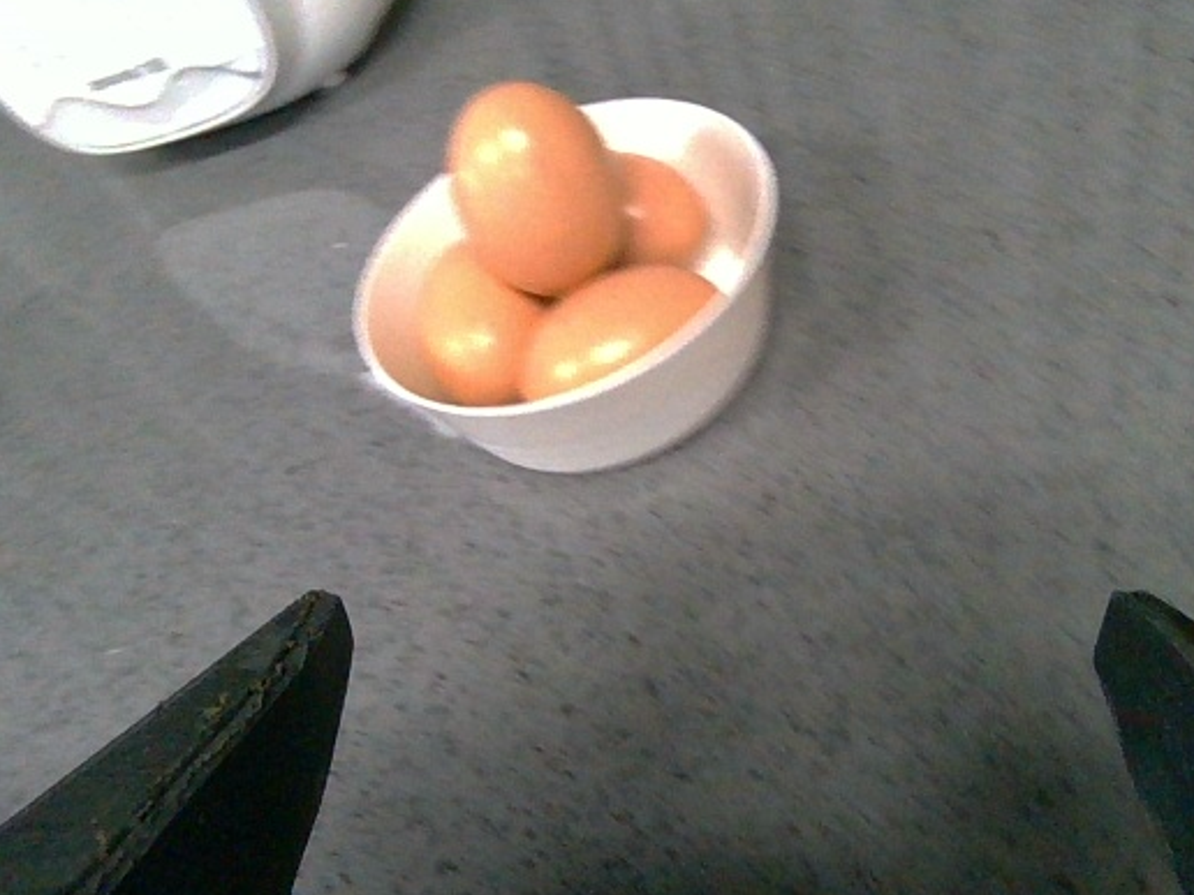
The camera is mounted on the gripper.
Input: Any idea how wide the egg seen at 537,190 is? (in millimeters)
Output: 41 millimetres
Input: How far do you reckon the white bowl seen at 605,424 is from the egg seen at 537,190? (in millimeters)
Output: 58 millimetres
